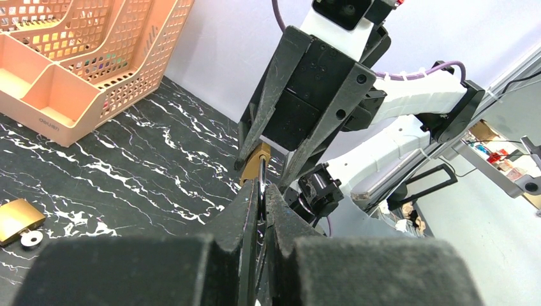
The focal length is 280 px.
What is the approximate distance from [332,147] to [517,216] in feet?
7.816

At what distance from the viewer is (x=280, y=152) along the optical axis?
0.828 meters

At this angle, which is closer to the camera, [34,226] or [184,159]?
[34,226]

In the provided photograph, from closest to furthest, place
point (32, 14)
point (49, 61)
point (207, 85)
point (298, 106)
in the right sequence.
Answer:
point (298, 106), point (49, 61), point (32, 14), point (207, 85)

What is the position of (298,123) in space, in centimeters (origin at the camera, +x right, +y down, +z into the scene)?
(3.0, -2.9, 24.9)

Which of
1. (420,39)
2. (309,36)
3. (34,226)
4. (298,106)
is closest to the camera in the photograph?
(309,36)

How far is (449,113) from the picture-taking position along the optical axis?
18.62 inches

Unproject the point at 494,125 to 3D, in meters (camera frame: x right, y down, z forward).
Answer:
(2.647, -0.352, 3.155)

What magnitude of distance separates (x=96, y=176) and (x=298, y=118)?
1.169 feet

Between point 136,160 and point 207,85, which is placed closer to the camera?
point 136,160

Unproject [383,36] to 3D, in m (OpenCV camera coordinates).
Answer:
(0.124, -0.126, 0.288)

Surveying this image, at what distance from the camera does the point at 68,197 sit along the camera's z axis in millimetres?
385

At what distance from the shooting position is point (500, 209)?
2.375 m

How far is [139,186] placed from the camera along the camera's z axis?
18.27 inches

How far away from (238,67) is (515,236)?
8.623 ft

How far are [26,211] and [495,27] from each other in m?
0.939

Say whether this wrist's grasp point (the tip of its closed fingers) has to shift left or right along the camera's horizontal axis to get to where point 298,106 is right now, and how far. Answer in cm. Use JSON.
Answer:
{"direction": "right", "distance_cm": 3.1}

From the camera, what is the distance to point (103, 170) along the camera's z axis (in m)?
0.448

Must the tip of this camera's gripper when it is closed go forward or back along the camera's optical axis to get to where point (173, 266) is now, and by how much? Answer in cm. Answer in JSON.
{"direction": "back", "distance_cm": 11.8}

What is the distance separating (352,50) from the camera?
225mm

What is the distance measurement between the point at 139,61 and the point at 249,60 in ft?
0.913

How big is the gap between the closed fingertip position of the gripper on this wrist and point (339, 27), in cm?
15.8

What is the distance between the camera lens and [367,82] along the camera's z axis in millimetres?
219

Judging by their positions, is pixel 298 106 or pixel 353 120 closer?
pixel 298 106

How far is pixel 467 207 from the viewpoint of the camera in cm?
265.1

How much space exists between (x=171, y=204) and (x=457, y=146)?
74.2cm

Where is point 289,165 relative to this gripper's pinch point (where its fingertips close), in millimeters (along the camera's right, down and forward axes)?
(21, -10, 59)
